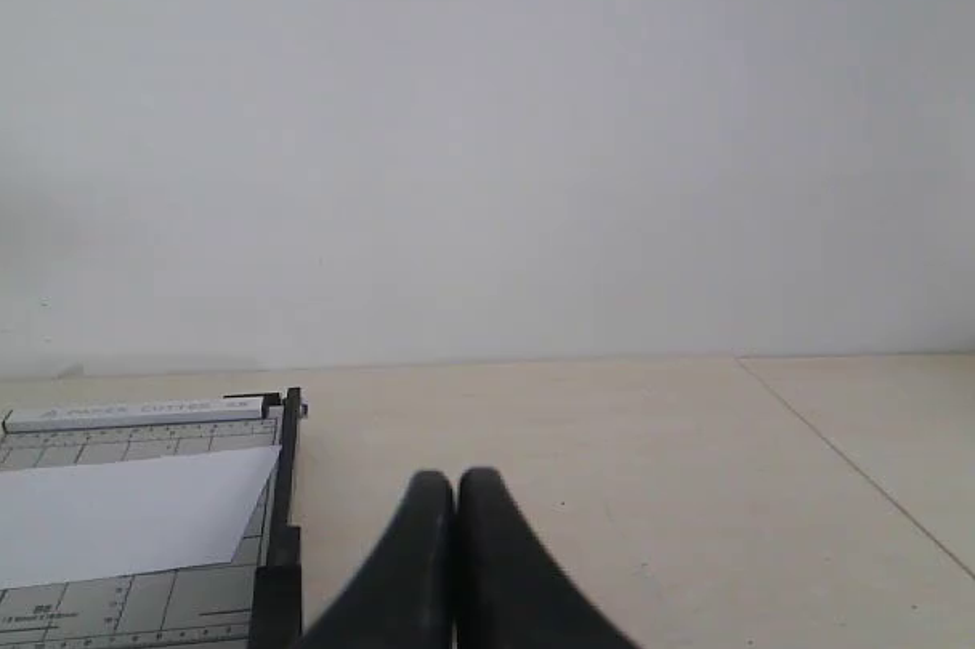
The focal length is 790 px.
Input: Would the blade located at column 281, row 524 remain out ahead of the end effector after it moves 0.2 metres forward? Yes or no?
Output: yes
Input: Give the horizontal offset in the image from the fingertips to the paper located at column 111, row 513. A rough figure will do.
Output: 19 centimetres left
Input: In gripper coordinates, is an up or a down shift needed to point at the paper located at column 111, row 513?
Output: down
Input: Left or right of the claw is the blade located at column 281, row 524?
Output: left
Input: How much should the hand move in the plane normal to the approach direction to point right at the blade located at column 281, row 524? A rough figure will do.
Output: 9 centimetres left; 19 centimetres down
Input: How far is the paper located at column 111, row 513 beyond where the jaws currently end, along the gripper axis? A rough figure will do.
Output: 27 centimetres
